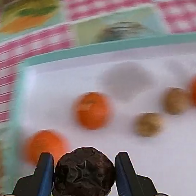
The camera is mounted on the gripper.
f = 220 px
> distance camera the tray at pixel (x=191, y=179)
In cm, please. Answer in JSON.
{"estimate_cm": 18.4}
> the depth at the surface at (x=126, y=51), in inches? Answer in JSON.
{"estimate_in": 9.7}
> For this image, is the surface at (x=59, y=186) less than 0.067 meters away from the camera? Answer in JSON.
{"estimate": false}
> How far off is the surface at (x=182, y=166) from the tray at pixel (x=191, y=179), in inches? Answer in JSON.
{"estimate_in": 0.6}
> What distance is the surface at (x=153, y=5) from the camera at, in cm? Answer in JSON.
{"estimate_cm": 28.5}
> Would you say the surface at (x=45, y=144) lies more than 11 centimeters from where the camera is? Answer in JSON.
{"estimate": true}
